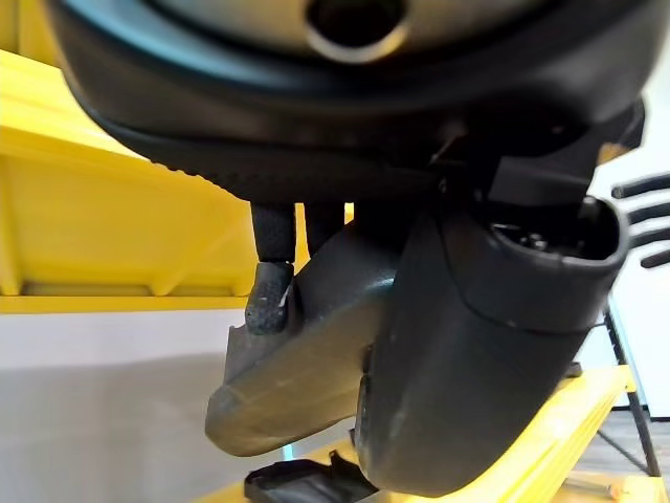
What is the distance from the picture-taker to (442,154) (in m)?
0.07

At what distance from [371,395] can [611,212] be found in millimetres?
75

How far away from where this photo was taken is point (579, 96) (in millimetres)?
52

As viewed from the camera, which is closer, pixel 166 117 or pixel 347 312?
pixel 166 117

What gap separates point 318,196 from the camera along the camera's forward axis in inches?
3.14

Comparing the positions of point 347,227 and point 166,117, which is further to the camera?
point 347,227

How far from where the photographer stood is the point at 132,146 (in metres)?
0.07

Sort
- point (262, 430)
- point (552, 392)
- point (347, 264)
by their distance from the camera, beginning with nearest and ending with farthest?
point (552, 392) < point (347, 264) < point (262, 430)

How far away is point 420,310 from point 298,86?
52mm

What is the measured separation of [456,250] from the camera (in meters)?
0.06

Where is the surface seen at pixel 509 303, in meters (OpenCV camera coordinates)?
(0.030, 0.007, 0.060)

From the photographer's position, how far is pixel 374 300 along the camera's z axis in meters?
0.09

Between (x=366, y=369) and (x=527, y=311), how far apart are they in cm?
6.2

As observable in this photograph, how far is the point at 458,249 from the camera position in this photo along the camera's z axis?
0.210ft

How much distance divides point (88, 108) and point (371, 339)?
90 mm

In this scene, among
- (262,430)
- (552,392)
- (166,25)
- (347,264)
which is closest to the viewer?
(166,25)

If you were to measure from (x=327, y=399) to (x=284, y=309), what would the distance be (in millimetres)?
47

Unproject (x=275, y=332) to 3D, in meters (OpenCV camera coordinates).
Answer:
(-0.027, 0.025, 0.116)

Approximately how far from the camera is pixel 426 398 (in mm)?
76

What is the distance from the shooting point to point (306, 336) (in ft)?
0.35

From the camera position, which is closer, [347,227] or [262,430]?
[347,227]

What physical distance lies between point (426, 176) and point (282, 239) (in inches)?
2.64

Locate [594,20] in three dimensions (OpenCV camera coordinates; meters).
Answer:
(0.033, -0.033, 0.042)
